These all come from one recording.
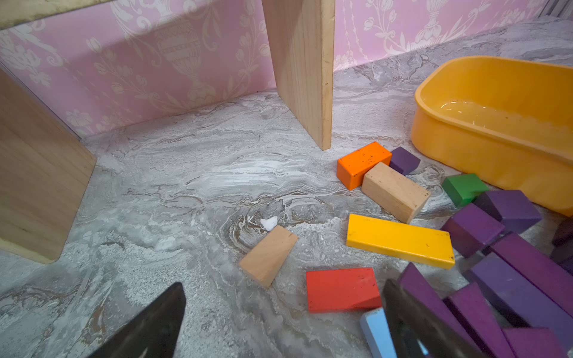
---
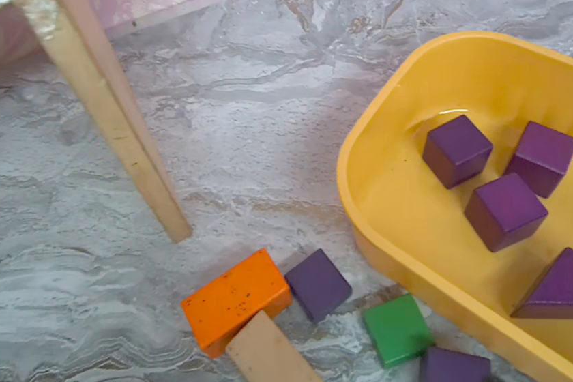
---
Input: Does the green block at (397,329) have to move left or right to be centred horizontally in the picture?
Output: left
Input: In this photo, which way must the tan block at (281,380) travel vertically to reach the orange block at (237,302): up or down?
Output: up
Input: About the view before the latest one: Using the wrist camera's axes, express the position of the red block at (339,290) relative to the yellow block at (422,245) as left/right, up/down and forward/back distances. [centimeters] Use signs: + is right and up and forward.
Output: [-8.1, -3.2, -1.3]
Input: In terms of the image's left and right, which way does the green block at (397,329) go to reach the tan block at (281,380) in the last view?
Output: left
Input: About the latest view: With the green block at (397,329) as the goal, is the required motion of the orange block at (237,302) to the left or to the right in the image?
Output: right
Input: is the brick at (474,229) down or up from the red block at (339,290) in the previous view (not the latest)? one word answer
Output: up
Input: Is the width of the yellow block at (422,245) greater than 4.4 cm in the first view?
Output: No.
